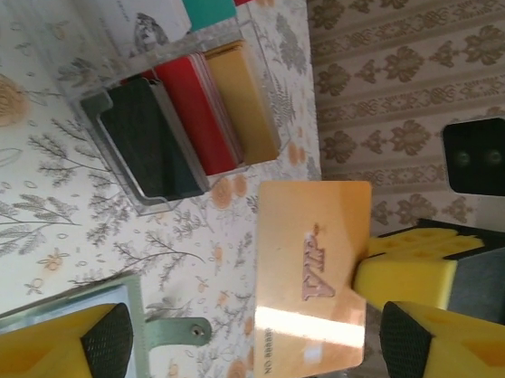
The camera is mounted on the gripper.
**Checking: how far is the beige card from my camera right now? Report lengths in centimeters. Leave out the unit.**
14.6

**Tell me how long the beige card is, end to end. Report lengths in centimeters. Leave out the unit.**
8.4

